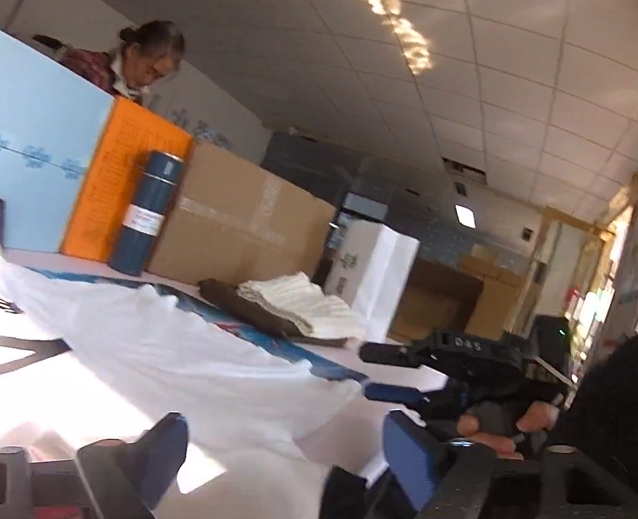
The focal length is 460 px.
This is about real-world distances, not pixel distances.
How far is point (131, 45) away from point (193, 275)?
967 mm

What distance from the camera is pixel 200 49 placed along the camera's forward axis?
462.3 cm

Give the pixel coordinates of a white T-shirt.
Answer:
(175,341)

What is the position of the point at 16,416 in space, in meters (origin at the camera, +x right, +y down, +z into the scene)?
(-0.155, 0.077, 0.186)

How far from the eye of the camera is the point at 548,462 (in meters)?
0.084

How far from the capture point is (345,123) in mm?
5480

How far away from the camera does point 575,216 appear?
487.9cm

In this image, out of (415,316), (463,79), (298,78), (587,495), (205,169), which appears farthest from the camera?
(298,78)

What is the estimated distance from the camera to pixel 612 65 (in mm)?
2170

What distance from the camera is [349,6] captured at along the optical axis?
2917 mm

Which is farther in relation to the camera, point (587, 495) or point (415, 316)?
point (415, 316)

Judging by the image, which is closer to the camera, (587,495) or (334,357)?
(587,495)

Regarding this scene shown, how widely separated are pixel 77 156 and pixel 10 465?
0.692m

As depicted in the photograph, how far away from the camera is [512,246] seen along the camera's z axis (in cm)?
594.7

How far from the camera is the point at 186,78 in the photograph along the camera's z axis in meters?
5.221

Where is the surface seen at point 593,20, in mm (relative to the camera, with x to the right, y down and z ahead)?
(1495, -1336, 1904)

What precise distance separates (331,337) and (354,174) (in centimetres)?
576.2

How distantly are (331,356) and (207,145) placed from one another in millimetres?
470
